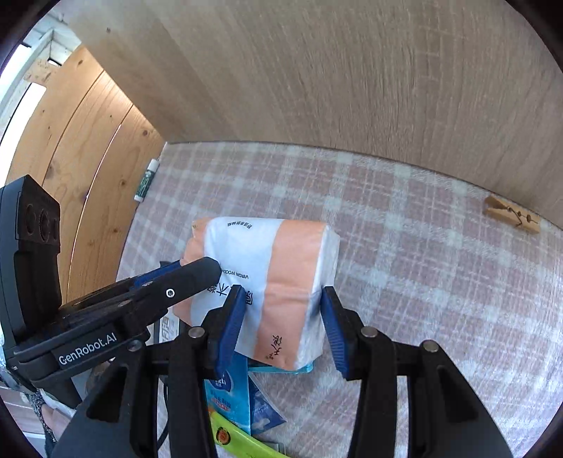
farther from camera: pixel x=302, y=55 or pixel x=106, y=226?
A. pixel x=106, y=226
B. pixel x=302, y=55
A
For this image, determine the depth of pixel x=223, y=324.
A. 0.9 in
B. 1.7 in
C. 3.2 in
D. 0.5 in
C
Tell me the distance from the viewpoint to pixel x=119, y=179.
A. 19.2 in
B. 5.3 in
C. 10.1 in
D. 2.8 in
C
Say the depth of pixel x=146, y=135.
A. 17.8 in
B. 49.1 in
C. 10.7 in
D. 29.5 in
C
